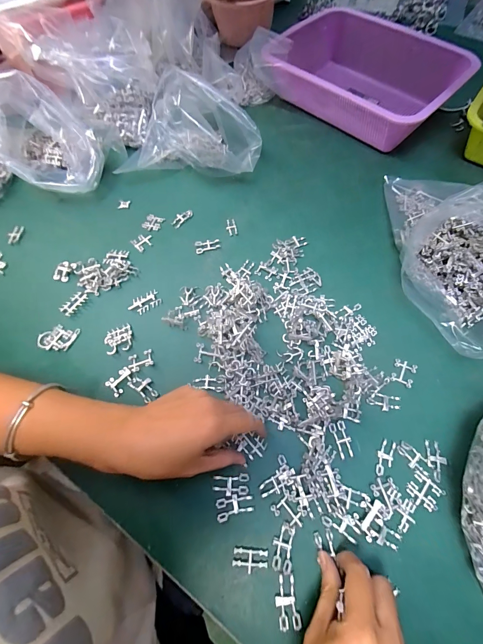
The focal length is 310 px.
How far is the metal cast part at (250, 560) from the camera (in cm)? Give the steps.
Opposite edges: (232, 560), (268, 560)
Actual size ≈ 3.1 cm
Size in pixels = 268 − 232 = 36 px
Depth = focal length × actual size / size in pixels = 310 × 3.1 / 36 = 26.7 cm
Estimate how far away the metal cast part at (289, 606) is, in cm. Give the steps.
Opposite edges: (281, 574), (291, 629)
Actual size ≈ 4.6 cm
Size in pixels = √((291 − 281)² + (629 − 574)²) = 56 px
Depth = focal length × actual size / size in pixels = 310 × 4.6 / 56 = 25.5 cm
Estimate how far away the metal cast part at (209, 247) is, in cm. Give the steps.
Opposite edges: (195, 248), (220, 244)
Actual size ≈ 3.6 cm
Size in pixels = √((220 − 195)² + (248 − 244)²) = 25 px
Depth = focal length × actual size / size in pixels = 310 × 3.6 / 25 = 44.6 cm
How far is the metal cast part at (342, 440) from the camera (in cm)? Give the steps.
Opposite edges: (336, 421), (351, 457)
Actual size ≈ 3.8 cm
Size in pixels = √((351 − 336)² + (457 − 421)²) = 39 px
Depth = focal length × actual size / size in pixels = 310 × 3.8 / 39 = 30.2 cm
